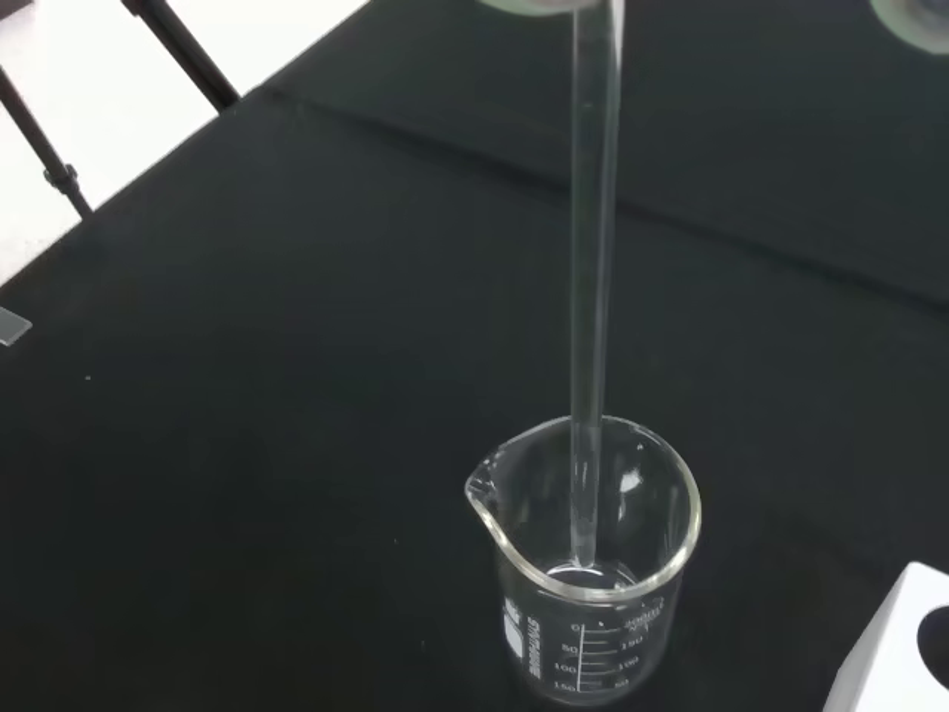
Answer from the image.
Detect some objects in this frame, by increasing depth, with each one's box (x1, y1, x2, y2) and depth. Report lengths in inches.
white plastic block: [824, 562, 949, 712], 10.2 in
glass beaker: [466, 417, 701, 706], 11.5 in
black tripod: [0, 67, 92, 218], 43.7 in

